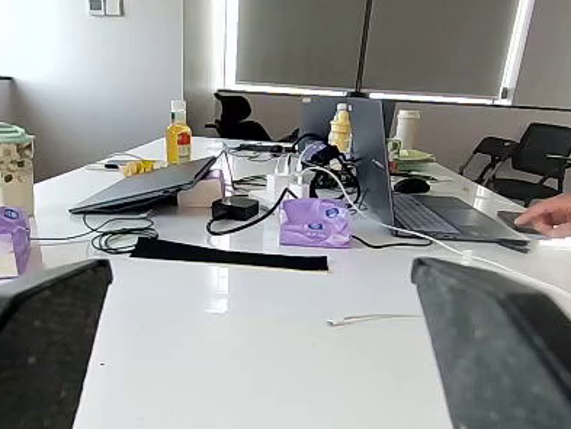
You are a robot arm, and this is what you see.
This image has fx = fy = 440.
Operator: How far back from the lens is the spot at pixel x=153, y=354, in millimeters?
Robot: 393 millimeters, roughly.
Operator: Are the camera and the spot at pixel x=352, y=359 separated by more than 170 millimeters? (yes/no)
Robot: yes
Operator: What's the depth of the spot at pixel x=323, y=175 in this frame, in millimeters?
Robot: Approximately 957 millimeters.
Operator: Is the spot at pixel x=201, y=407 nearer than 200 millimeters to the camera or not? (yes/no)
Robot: no
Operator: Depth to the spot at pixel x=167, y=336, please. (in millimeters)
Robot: I'd say 425 millimeters.
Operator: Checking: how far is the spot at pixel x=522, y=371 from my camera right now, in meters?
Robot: Roughly 0.063 meters from the viewpoint.
